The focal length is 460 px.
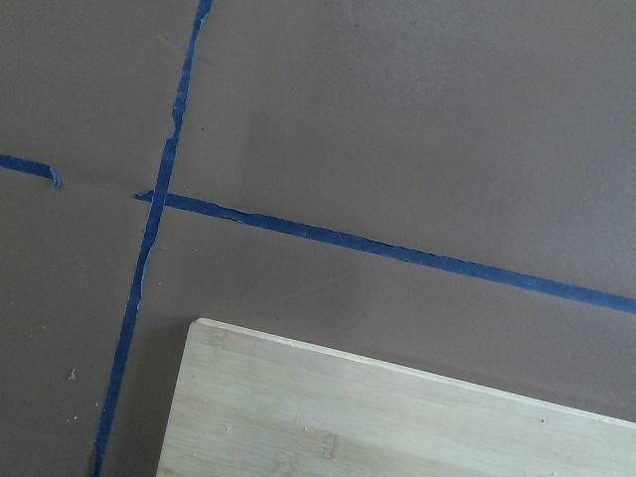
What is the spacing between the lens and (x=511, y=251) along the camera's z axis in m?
0.332

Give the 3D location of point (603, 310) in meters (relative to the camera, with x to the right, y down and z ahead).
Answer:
(0.203, 0.053, 0.327)

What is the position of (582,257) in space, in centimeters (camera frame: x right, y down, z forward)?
(18.9, 1.5, 32.9)

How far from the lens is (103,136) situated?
35.5 cm

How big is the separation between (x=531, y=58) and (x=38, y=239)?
397mm

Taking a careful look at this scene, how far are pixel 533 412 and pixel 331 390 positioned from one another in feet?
0.457

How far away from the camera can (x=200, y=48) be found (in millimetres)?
351

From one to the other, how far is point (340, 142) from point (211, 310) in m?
0.159

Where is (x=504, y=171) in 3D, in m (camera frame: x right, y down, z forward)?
(0.134, -0.048, 0.334)

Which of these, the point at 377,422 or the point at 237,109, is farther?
the point at 237,109

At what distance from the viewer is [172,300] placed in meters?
0.349

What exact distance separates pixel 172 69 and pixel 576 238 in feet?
1.068

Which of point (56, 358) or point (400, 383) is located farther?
point (56, 358)

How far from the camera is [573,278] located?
32.9cm

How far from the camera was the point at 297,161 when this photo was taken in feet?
1.130

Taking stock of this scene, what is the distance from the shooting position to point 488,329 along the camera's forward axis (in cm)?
33.2

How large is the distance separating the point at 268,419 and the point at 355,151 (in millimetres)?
204

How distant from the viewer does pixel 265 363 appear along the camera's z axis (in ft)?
1.076

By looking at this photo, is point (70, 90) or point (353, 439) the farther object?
point (70, 90)

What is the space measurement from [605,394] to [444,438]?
12.0 centimetres

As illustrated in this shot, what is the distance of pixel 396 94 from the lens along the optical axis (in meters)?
0.340
